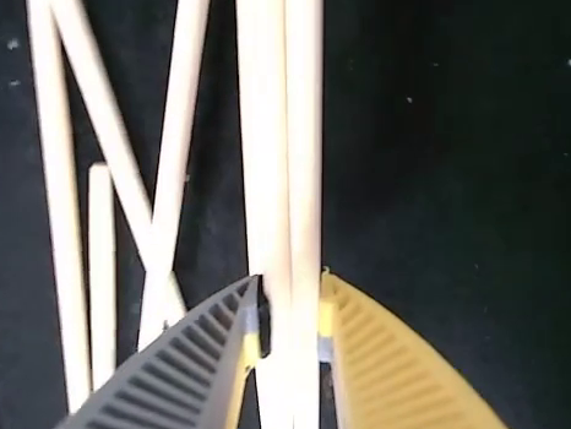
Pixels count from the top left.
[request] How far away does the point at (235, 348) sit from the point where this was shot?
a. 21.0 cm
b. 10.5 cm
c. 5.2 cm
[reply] b
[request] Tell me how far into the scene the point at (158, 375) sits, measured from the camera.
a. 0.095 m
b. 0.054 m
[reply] a
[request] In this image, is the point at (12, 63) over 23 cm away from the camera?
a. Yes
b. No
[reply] b
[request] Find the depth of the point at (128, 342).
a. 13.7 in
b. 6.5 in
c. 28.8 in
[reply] b
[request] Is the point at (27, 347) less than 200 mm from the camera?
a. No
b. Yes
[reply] b
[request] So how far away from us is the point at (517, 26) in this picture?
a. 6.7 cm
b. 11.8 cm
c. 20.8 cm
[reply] b
